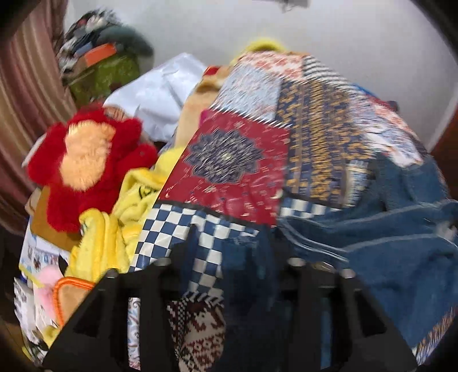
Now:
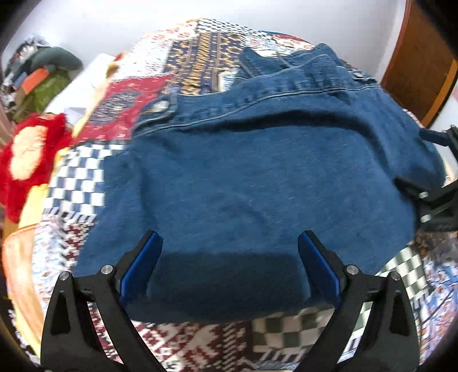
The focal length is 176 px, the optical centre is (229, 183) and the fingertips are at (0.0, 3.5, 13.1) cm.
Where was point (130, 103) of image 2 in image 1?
[243, 155]
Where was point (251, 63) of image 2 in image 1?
[387, 182]
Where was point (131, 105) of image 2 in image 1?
[245, 162]
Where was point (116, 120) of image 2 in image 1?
[232, 183]
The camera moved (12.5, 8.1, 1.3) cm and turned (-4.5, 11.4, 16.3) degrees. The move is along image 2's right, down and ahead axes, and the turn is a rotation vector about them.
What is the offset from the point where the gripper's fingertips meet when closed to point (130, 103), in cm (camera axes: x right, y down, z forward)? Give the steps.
Match in image 1: (243, 155)
Lens distortion: too large to triangulate
Estimated depth ≈ 23.7 cm
Right of the camera ≈ -16.6 cm
Down from the camera ≈ -13.5 cm
Offset = (right, down, depth) - fingertips = (-16.6, -13.5, 23.7) - (0.0, 3.5, 13.1) = (-16.6, -17.0, 10.6) cm
Would the fingertips close on that exact spot? no
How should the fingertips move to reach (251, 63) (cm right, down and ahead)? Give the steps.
Match in image 1: (387, 182)
Lens distortion: too large to triangulate
Estimated depth ≈ 17.8 cm
Right of the camera ≈ 2.7 cm
Down from the camera ≈ -14.7 cm
Offset = (right, down, depth) - fingertips = (2.7, -14.7, 17.8) - (0.0, 3.5, 13.1) = (2.7, -18.2, 4.7) cm
Would the fingertips close on that exact spot? no
